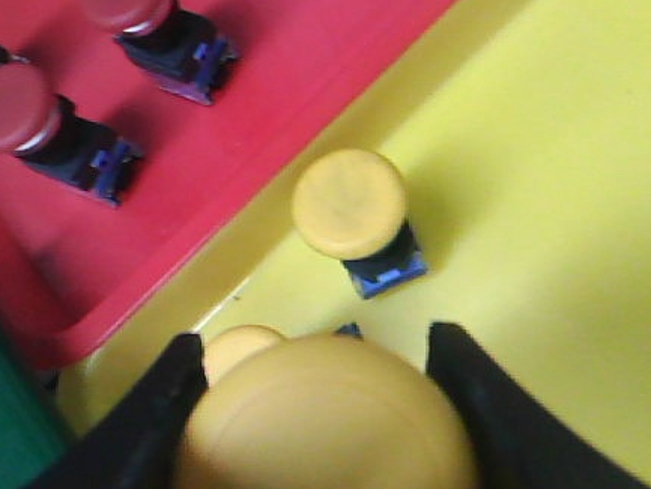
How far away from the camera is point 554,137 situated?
30.4 centimetres

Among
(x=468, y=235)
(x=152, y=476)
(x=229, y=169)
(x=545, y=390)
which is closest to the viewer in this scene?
(x=152, y=476)

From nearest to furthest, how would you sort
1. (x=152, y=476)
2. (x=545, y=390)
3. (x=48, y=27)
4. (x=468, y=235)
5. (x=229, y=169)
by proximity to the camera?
1. (x=152, y=476)
2. (x=545, y=390)
3. (x=468, y=235)
4. (x=229, y=169)
5. (x=48, y=27)

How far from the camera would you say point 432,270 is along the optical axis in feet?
0.994

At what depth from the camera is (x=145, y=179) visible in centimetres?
34.2

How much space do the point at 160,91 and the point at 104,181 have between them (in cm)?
5.7

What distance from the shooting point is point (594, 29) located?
31.2cm

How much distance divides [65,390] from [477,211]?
0.579 feet

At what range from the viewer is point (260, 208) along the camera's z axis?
0.302m

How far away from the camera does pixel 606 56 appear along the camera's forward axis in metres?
0.307

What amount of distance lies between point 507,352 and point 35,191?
229 millimetres

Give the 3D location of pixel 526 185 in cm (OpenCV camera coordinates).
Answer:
(8.2, -2.4, 30.2)

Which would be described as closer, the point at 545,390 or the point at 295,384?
the point at 295,384

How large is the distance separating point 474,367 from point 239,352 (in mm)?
141

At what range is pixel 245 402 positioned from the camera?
8.9 centimetres

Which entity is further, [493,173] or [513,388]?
[493,173]

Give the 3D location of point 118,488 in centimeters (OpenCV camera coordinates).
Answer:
(-2.0, 2.3, 7.4)

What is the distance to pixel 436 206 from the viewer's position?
1.014ft

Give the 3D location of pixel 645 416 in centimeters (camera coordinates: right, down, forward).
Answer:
(11.2, 5.9, 27.0)

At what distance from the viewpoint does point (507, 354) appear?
28.7cm

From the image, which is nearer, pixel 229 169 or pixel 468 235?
pixel 468 235

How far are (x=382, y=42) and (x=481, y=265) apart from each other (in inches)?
3.89

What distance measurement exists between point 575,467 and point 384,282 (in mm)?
201
